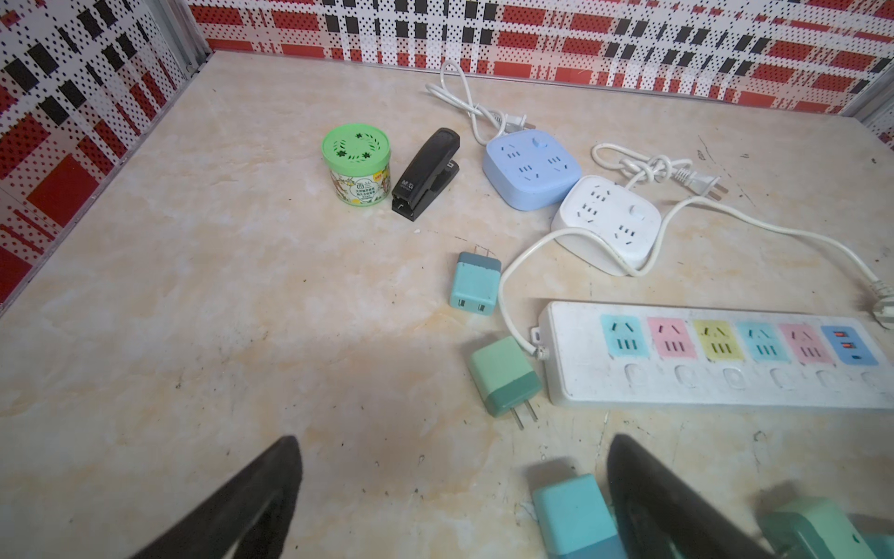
The black stapler lies ahead of the gripper tips, along the gripper axis, by 0.279 metres.
The side-to-side move that centers the gripper on the plug at x=507, y=381 is 0.042 metres right.
For the fingertips to be even with the long white power strip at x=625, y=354, the arm must advance 0.136 metres.
You point straight at the green jar after moving 0.097 metres left and 0.056 metres up.
From where the picture was taken, the plug at x=507, y=381 is about 0.235 metres away.
